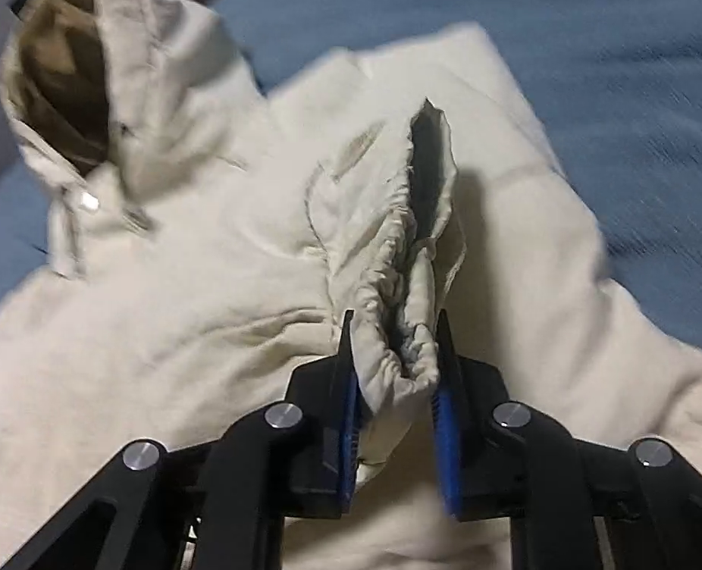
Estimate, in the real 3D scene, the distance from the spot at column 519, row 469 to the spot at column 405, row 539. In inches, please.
3.7 inches.
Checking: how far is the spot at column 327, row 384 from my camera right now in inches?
3.7 inches.
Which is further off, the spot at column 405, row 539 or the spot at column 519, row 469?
The spot at column 405, row 539.
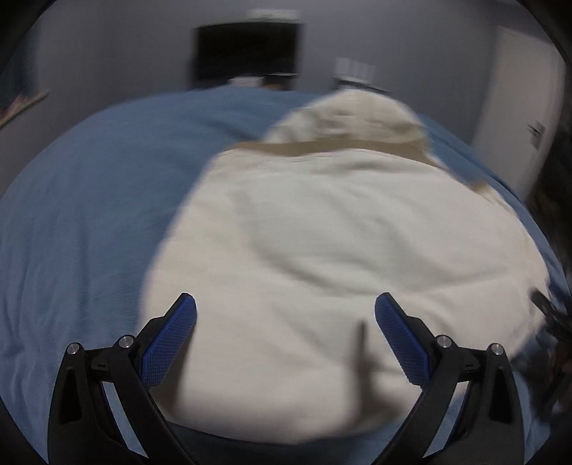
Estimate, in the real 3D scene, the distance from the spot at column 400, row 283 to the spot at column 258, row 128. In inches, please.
13.4 inches.
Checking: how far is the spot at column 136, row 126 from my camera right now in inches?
14.5 inches.
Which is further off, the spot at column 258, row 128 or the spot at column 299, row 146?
The spot at column 258, row 128.
